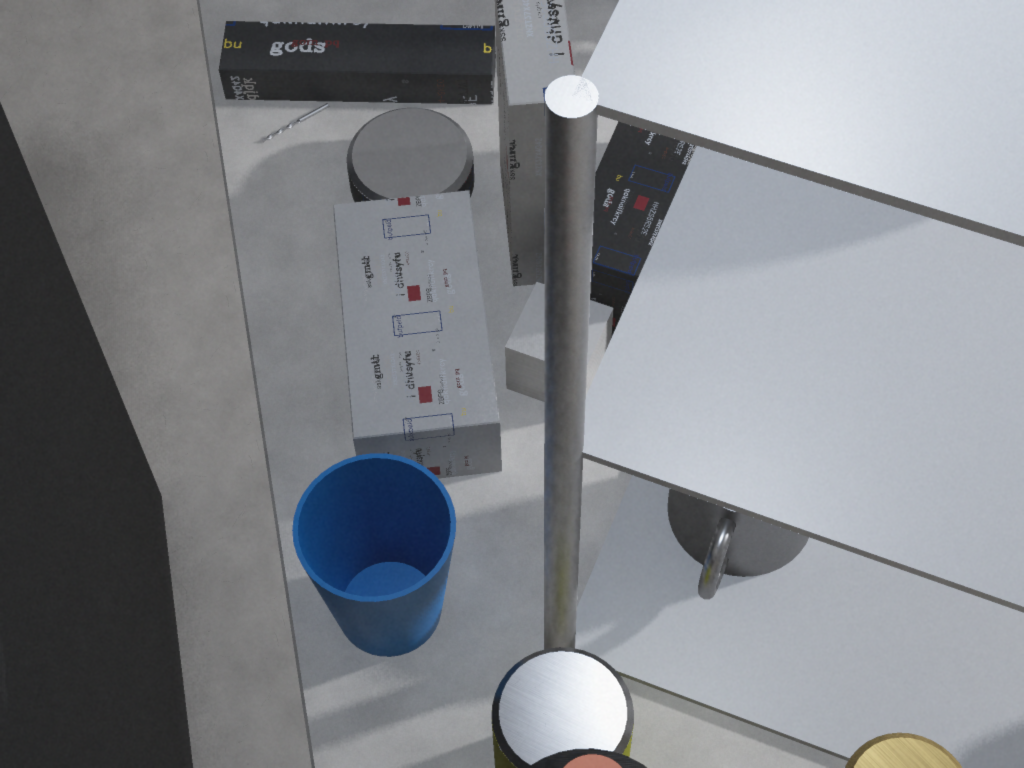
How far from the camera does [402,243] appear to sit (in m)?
1.134

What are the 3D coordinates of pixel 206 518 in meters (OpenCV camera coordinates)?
(-0.365, 0.161, 2.155)

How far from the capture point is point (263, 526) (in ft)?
7.049

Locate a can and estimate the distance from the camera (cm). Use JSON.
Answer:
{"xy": [409, 156], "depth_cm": 120.5}

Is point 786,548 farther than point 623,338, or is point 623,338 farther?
point 786,548

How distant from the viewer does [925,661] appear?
41.43 inches

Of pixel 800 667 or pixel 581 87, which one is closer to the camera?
pixel 581 87

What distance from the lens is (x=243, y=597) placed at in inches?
82.80

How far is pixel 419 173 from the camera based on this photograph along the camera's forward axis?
119.8cm

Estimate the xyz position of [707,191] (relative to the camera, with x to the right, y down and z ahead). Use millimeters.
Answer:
(99, -97, 910)

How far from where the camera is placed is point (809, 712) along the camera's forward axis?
1038 millimetres

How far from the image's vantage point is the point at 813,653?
41.57 inches

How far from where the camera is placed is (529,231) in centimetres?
114.0

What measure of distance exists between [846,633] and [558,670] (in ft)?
0.689

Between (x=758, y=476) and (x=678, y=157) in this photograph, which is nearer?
(x=758, y=476)

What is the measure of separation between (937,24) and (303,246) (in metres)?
0.649

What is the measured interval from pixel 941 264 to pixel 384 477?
0.331 meters

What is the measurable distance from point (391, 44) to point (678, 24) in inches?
25.48
